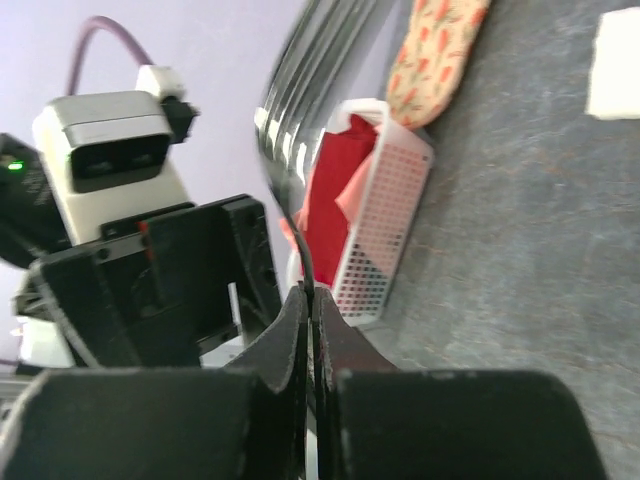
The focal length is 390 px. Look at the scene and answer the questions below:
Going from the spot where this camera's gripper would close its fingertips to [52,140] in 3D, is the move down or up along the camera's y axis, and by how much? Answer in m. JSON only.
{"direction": "up", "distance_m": 0.063}

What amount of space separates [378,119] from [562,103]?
24.7cm

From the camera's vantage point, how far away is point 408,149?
1.688 feet

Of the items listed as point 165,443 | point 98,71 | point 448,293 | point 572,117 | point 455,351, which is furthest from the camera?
point 98,71

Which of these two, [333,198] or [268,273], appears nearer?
[268,273]

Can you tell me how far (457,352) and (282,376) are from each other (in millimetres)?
413

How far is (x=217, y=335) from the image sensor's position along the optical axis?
0.732 ft

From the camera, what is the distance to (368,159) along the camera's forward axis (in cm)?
49.2

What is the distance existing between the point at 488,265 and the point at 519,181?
92 millimetres

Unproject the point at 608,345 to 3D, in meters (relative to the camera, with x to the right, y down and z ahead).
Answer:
(0.216, 0.078, 0.287)

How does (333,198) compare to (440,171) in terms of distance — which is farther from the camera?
(333,198)

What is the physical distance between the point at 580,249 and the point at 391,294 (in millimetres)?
303

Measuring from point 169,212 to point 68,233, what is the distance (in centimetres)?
7.8

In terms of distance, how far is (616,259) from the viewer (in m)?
0.293

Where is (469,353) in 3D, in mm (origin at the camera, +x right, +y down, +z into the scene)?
(163, 121, 419)

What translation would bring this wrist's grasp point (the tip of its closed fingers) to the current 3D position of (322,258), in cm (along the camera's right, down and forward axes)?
(0.9, 1.0, 54.0)

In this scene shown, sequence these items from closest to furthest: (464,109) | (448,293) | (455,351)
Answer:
(455,351) → (448,293) → (464,109)

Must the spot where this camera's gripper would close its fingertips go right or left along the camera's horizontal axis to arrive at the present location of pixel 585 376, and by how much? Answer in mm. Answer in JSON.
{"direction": "right", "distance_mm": 208}

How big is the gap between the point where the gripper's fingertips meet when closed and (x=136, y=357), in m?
0.093

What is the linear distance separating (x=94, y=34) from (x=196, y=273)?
0.717m

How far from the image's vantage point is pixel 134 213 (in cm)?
19.9

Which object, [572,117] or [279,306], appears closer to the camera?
[279,306]

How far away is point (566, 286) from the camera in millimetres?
327

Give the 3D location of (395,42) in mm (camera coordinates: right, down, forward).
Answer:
(150, -387, 756)

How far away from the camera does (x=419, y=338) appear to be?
0.507 meters

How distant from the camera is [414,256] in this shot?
555mm

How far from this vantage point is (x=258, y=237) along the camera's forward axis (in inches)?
8.14
